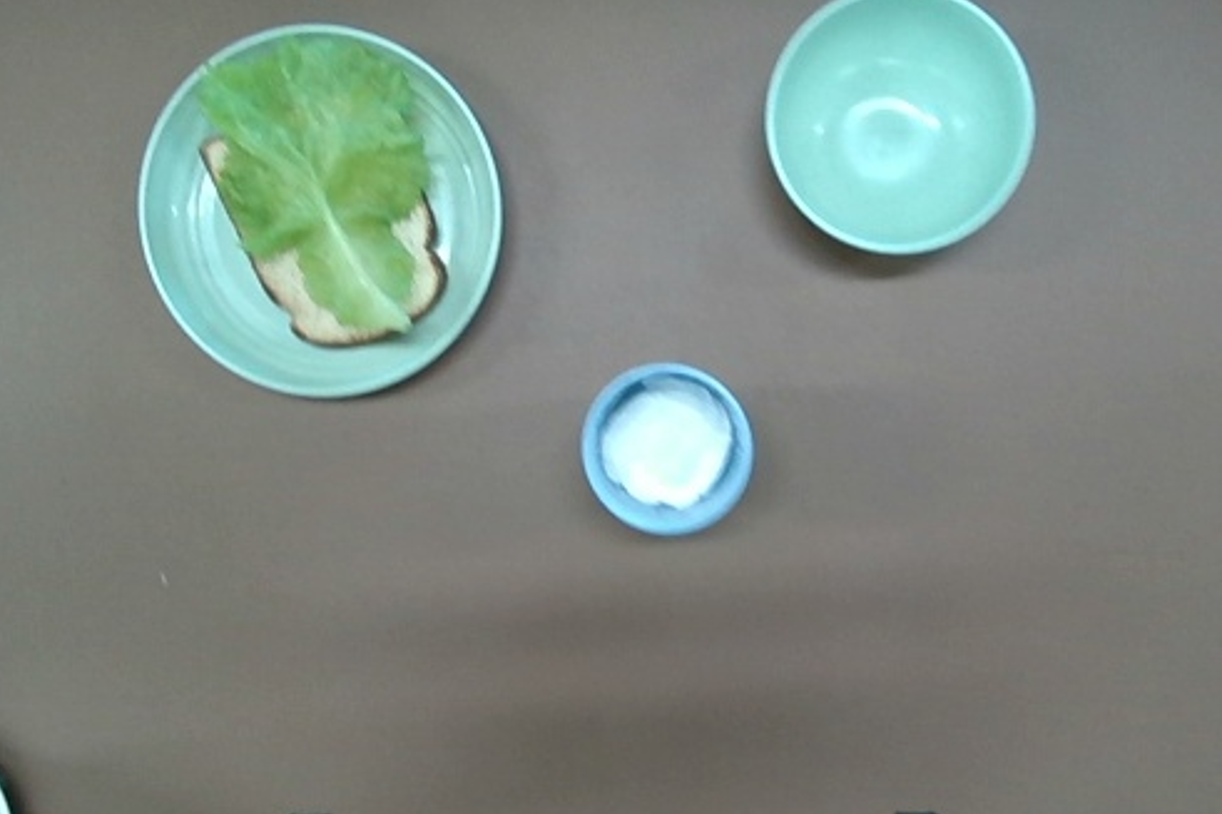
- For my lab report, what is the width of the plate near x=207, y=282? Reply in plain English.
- That'd be about 199 millimeters.
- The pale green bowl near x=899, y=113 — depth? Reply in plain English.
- It's 529 millimeters away.
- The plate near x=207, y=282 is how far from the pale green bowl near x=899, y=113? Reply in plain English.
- Just about 396 millimeters.
